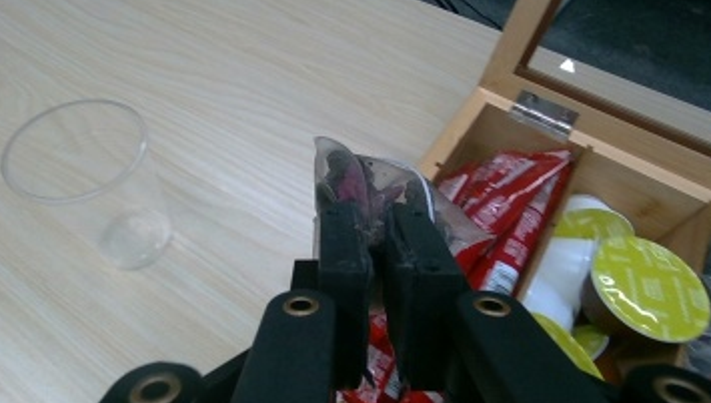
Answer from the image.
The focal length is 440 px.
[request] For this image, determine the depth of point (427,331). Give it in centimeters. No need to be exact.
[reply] 8 cm from the camera.
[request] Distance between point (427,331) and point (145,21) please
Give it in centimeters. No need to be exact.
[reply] About 47 cm, straight-line.
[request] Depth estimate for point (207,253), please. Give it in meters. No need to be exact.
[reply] 0.29 m from the camera.
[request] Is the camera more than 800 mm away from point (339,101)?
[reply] nope
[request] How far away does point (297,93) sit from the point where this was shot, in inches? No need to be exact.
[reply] Roughly 15 in.
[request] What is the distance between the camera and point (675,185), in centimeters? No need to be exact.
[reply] 26 cm.
